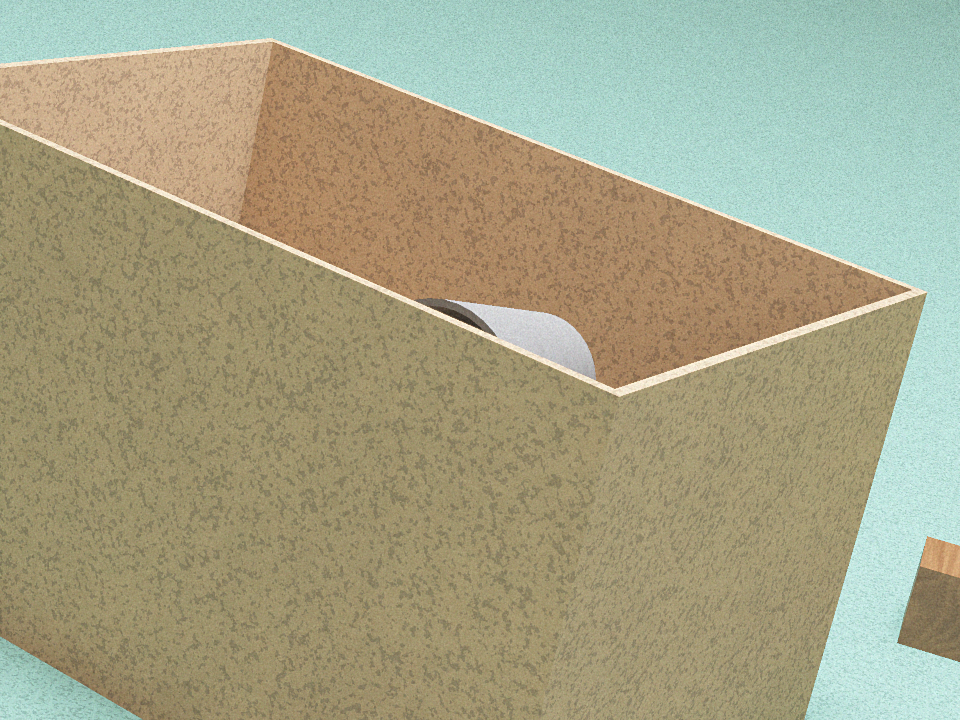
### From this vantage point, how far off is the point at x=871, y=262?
76.7 inches, roughly.

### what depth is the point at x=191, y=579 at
Estimated at 39.8 inches.

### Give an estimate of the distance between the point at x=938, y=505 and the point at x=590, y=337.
Roughly 14.8 inches.

